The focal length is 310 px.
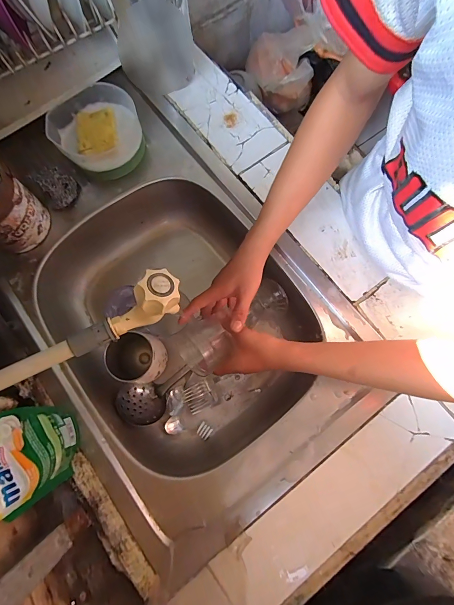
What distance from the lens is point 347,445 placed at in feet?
1.48

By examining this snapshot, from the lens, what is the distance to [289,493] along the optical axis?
0.44 meters

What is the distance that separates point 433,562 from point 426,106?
73.5 centimetres

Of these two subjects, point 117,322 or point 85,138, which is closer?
point 117,322

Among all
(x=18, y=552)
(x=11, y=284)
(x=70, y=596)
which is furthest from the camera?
(x=11, y=284)

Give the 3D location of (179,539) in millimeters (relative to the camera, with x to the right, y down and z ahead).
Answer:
(-66, 328, 429)

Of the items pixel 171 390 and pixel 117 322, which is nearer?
pixel 117 322

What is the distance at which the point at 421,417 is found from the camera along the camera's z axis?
0.46 meters

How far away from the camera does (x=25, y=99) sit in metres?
0.58

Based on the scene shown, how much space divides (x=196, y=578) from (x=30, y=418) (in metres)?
0.31

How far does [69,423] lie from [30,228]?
316mm

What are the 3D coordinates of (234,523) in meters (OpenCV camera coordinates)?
(0.010, 0.311, 0.435)

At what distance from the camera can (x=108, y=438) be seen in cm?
46.3

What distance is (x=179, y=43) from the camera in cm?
54.1

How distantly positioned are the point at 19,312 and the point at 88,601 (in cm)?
42.4

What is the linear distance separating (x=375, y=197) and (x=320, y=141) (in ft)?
0.40

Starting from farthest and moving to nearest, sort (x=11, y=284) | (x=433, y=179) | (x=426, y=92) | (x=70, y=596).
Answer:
(x=11, y=284) → (x=70, y=596) → (x=433, y=179) → (x=426, y=92)

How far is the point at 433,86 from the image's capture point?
209 mm

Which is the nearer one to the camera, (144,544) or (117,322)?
(117,322)

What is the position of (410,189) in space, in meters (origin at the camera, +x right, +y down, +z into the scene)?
(0.168, -0.103, 0.283)

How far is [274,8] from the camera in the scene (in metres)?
1.01

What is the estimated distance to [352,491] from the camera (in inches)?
17.23

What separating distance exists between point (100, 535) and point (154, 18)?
774mm
